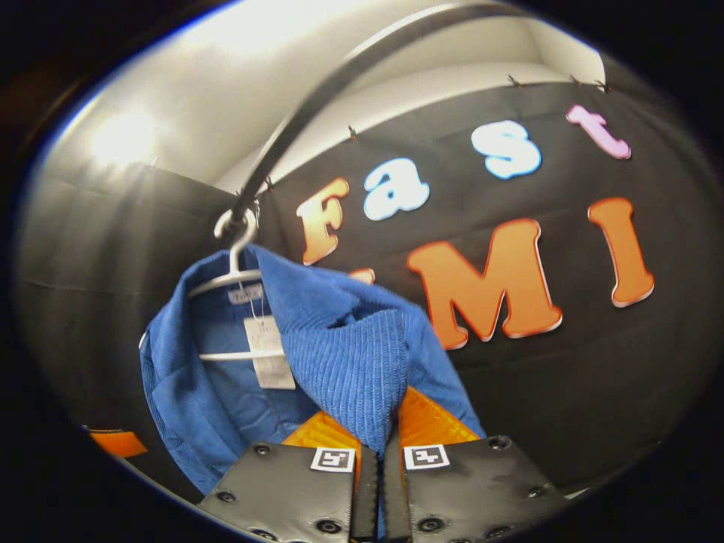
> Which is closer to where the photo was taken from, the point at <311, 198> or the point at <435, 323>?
point at <435, 323>
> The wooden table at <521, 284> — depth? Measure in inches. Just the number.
can't see any wooden table
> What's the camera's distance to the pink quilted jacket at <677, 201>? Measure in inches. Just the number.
not in the image
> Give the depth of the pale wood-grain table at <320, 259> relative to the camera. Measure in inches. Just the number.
not visible
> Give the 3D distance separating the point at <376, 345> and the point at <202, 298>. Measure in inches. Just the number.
9.5
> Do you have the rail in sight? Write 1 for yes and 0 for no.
1
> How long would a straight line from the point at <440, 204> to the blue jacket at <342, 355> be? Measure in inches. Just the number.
24.7
